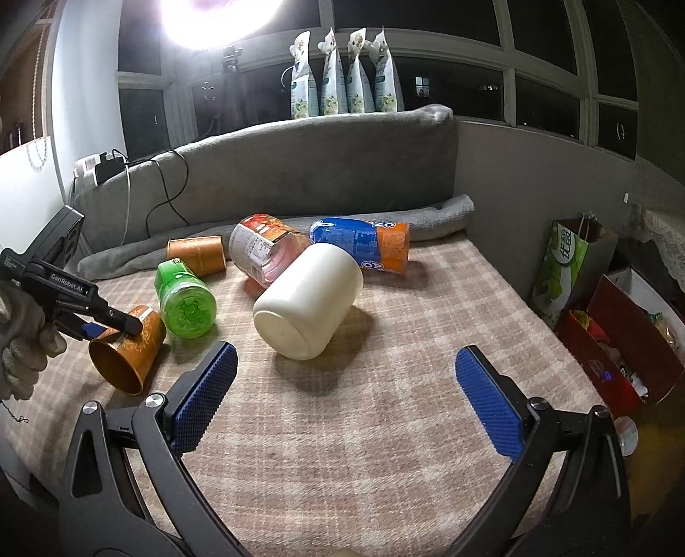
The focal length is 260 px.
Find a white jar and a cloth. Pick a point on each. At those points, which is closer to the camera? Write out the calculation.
White jar: pixel (298, 314), depth ≈ 19.6 cm
Cloth: pixel (362, 447), depth ≈ 15.4 cm
Comparison: 15.4 < 19.6
Closer to the camera: cloth
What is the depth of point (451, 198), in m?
0.433
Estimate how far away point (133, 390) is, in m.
0.183
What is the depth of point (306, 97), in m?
0.468
